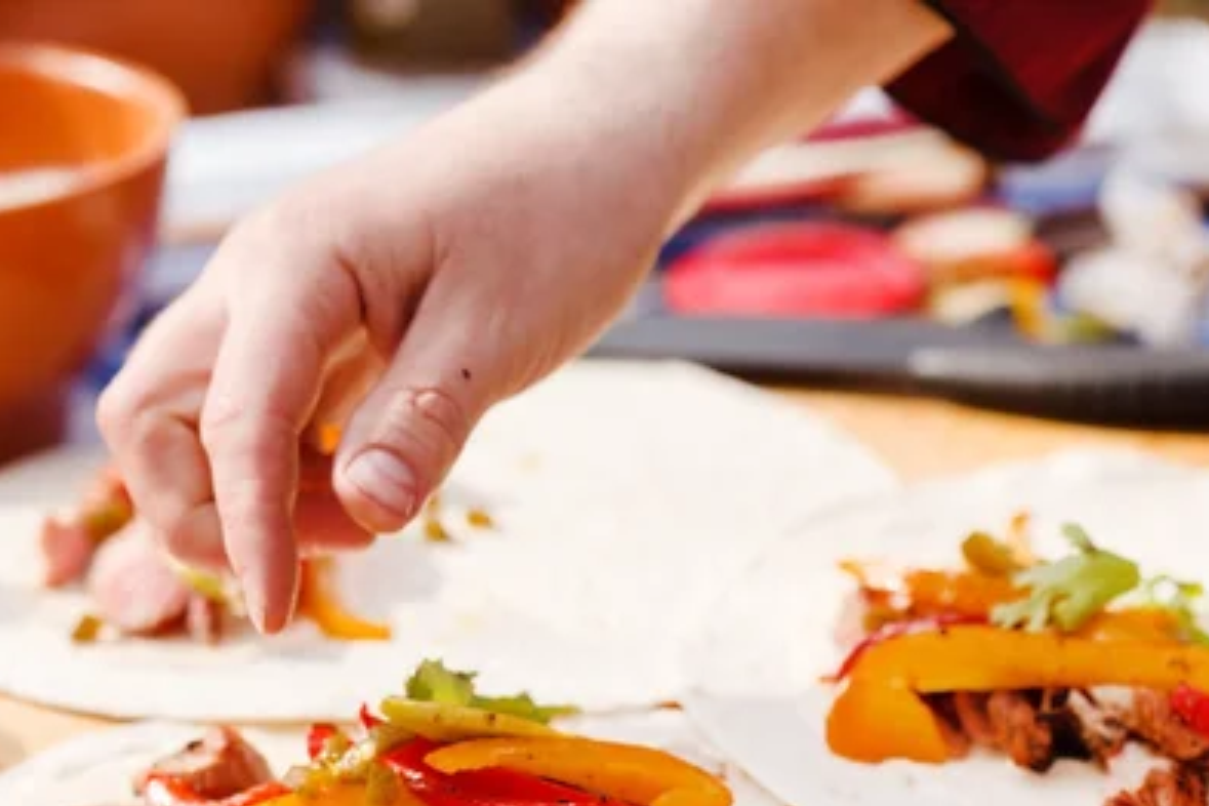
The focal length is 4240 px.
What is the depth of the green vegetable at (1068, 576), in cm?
88.2
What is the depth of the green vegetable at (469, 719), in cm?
83.3
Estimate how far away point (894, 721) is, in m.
0.880
